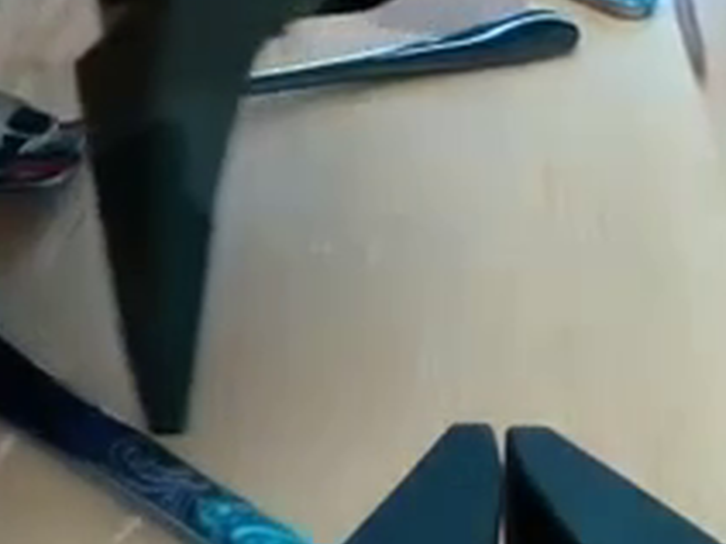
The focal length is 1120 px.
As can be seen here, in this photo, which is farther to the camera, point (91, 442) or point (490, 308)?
point (490, 308)

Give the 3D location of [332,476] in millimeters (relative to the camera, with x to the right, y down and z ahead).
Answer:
(-5, 36, 193)

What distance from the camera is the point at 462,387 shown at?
0.211 m

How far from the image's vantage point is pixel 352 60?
281 millimetres

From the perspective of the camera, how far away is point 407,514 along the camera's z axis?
0.275ft

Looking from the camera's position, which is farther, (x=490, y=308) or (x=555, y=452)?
(x=490, y=308)

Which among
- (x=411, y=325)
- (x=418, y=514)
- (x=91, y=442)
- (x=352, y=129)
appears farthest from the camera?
(x=352, y=129)

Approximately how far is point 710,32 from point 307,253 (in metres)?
0.151

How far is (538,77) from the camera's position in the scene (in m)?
0.291

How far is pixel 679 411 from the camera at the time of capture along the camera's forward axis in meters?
0.212

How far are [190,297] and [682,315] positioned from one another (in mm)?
106

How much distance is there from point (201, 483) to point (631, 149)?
0.141 m

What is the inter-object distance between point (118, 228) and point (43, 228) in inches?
1.61

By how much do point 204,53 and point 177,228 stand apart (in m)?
0.028

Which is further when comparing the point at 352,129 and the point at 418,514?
the point at 352,129

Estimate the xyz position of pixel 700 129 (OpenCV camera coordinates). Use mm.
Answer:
(85, -36, 281)

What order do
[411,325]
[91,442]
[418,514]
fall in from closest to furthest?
[418,514] < [91,442] < [411,325]

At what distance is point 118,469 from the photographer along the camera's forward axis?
0.188 meters

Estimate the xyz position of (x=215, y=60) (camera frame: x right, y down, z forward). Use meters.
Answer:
(-0.024, -0.034, 0.180)

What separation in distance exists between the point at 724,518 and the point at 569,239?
74 millimetres

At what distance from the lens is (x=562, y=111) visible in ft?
0.920

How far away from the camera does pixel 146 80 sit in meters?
0.182

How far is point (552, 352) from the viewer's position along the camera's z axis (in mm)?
220
